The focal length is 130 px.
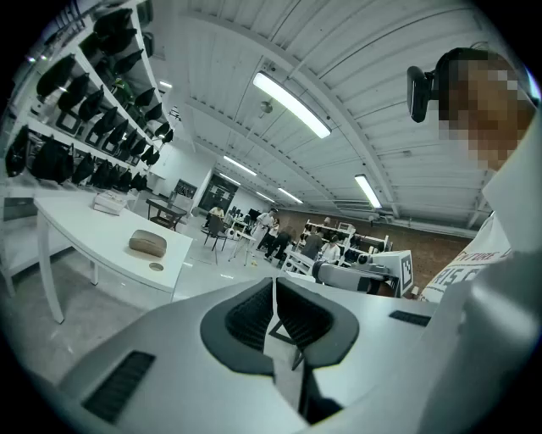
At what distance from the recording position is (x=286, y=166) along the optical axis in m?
3.197

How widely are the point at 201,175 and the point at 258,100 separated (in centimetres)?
325.9

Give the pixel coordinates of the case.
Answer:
(148, 242)

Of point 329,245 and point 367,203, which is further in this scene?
point 367,203

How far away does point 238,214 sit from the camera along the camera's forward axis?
170.15 inches

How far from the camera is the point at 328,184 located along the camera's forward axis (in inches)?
138.01

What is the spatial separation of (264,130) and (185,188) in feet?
10.973

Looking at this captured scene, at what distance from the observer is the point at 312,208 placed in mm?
4791

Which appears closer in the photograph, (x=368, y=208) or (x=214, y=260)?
(x=214, y=260)

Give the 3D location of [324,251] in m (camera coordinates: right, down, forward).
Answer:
(1.219, 0.830, 2.767)

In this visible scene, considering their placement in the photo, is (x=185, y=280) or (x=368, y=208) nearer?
(x=185, y=280)

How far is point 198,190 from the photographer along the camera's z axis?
13.410 feet

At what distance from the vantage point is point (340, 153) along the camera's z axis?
2158mm

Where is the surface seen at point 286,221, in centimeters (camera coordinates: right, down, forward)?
(57.3, 24.3, 492.5)

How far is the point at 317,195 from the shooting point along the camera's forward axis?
446.0cm

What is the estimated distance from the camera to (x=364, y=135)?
1.492 metres

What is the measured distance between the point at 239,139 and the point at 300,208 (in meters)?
3.230

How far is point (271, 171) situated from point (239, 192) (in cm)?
137.2
